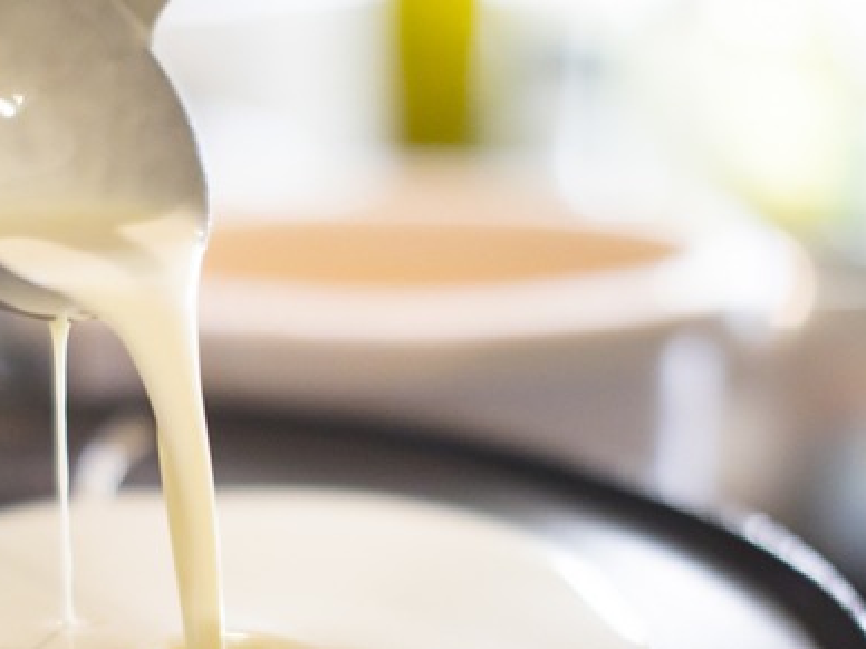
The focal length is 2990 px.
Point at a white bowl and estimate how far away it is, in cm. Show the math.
Position in the image: (487, 328)
Edges: (79, 342), (768, 322)
Size in pixels = √((768 − 79)² + (342 − 322)²) = 689 px
Real size ≈ 21.0 cm
Depth = focal length × real size / size in pixels = 2990 × 21.0 / 689 = 91.1 cm
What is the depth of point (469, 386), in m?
0.892
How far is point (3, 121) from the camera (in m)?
0.708
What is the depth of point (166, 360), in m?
0.699
